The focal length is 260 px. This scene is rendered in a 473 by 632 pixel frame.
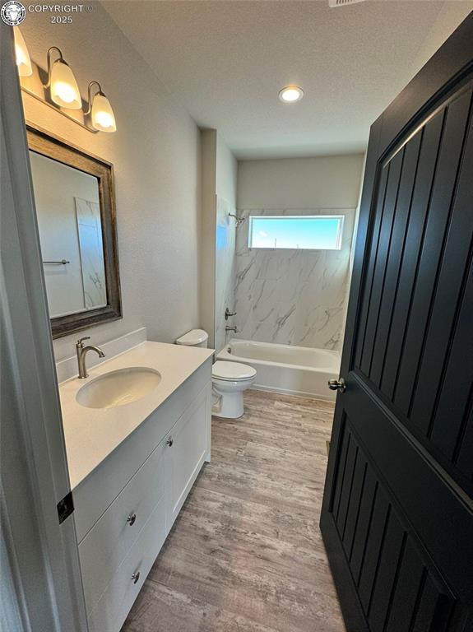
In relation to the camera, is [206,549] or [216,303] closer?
[206,549]

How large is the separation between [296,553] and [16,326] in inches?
65.3

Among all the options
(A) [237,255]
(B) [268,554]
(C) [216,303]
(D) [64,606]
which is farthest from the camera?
(A) [237,255]

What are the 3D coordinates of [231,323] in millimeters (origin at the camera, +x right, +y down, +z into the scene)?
(-68, 108, 3561)

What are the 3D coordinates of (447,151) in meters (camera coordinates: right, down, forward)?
(0.50, -0.39, 0.61)

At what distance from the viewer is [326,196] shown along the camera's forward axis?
3.00m

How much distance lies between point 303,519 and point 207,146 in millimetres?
3016

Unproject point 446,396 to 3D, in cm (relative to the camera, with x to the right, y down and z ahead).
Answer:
(47, 18, 58)

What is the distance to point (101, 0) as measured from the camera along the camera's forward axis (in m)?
1.21

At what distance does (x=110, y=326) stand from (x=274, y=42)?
1.81 m

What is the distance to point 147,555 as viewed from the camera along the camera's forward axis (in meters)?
1.12

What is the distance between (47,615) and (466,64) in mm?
1418

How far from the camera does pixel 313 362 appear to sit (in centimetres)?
330

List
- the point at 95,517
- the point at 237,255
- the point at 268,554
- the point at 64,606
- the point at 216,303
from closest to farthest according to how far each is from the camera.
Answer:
1. the point at 64,606
2. the point at 95,517
3. the point at 268,554
4. the point at 216,303
5. the point at 237,255

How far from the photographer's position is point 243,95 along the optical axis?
184 centimetres

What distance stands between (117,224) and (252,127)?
165cm

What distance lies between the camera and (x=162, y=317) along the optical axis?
202 centimetres

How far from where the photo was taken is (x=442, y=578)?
561 millimetres

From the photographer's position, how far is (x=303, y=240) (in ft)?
10.6

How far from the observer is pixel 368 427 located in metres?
0.93

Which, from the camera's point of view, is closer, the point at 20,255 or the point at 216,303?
the point at 20,255

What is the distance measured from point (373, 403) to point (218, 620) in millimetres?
1117
